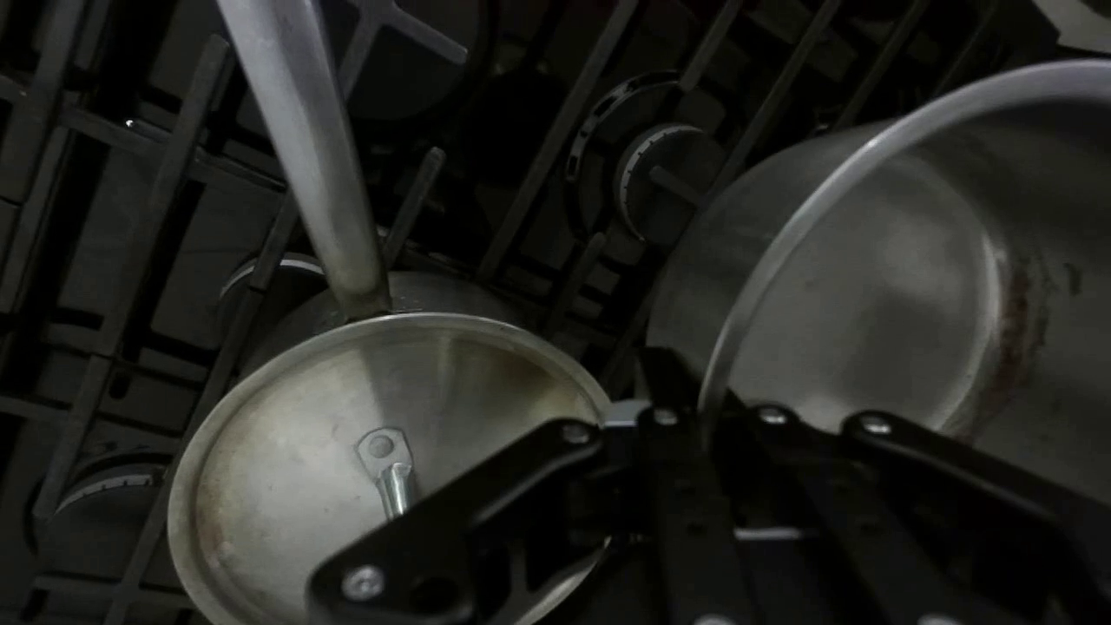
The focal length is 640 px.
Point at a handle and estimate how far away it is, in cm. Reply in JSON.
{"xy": [275, 27], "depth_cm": 18.5}
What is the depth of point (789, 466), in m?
0.102
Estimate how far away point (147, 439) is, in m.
0.339
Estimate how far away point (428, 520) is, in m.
0.096
